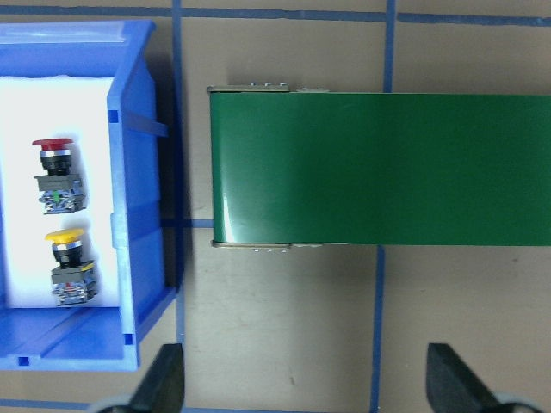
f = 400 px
Taken left-right from the claw, the yellow button at (65, 236) is located 23.6 centimetres left.
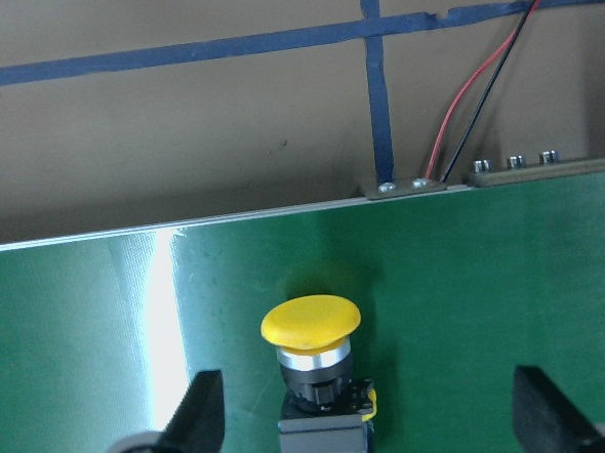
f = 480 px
Taken left-right from the claw, the yellow button is located 2.0 centimetres left.
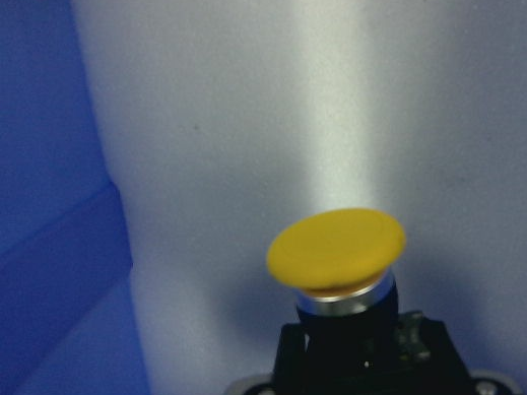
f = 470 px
Taken left-right from the claw, the yellow button is located 1.0 centimetres left.
